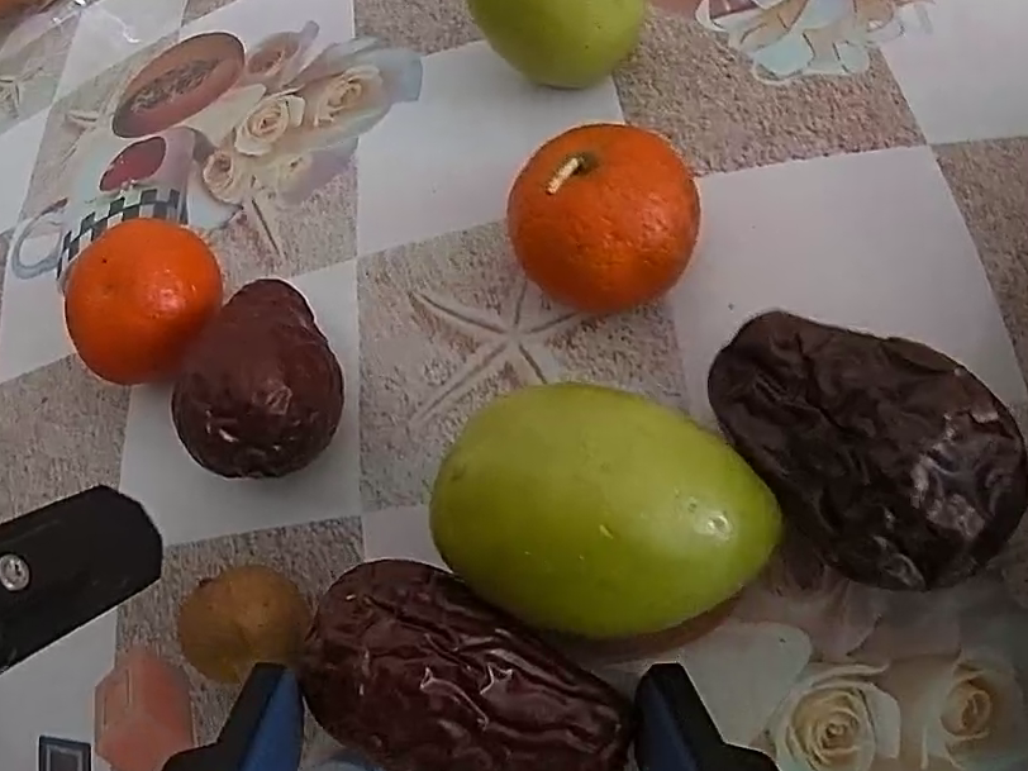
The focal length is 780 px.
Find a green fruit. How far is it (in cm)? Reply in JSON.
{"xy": [594, 512], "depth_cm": 10.6}
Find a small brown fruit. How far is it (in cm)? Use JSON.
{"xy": [243, 620], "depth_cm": 13.7}
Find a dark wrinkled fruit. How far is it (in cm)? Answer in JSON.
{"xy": [883, 450], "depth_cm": 9.6}
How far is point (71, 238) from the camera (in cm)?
21.6
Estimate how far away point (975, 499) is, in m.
0.091
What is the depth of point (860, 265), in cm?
13.4
